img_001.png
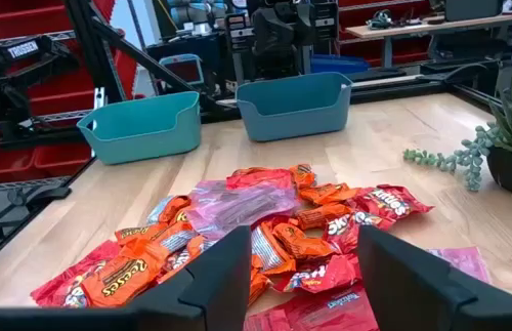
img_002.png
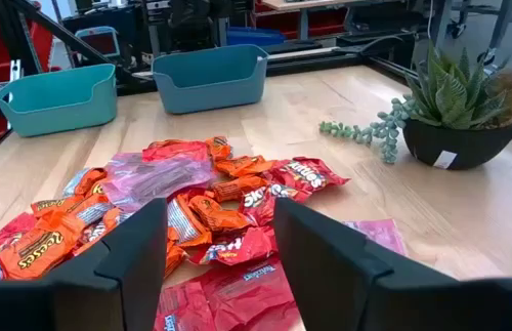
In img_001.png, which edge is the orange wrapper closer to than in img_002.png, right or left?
right
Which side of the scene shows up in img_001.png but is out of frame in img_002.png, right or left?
left
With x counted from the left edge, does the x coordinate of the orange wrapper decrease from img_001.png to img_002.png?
yes
